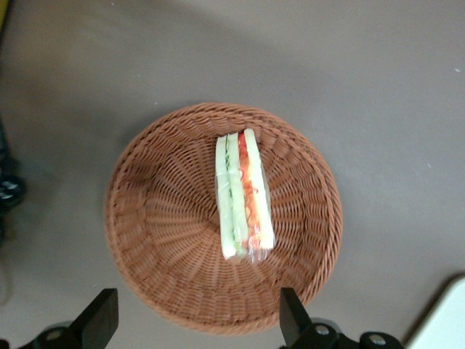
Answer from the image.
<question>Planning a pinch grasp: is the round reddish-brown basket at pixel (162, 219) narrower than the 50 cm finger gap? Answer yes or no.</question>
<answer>yes</answer>
